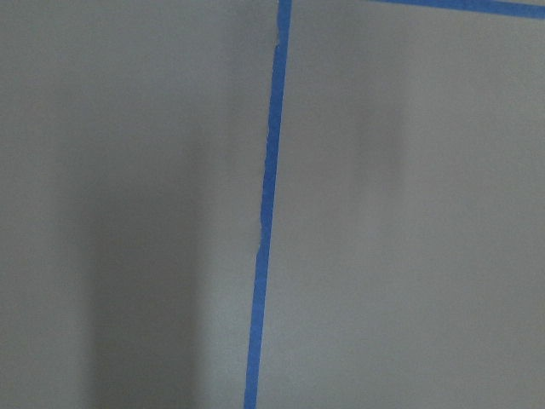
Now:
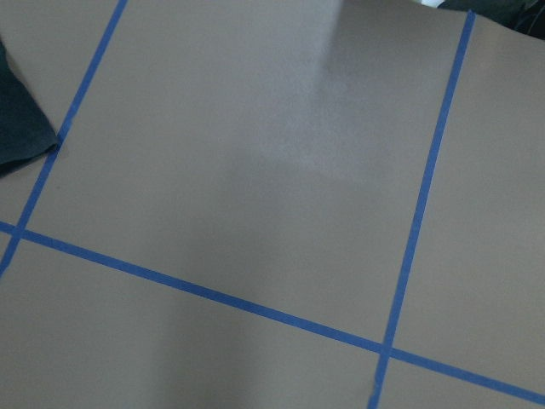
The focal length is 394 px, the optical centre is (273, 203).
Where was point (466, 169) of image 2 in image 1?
out of view
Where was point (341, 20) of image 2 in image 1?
out of view
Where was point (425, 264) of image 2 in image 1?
out of view
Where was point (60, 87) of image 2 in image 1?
out of view
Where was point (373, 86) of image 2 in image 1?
out of view
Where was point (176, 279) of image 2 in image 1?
out of view
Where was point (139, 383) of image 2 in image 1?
out of view
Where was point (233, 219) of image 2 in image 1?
out of view
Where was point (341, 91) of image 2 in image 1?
out of view
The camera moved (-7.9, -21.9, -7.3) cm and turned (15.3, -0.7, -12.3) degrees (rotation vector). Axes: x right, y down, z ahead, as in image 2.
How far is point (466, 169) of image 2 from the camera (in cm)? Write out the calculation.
In image 1: out of view, so can't triangulate
Depth ≈ 43.5 cm
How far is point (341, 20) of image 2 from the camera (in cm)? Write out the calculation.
In image 1: out of view, so can't triangulate
Depth ≈ 46.6 cm
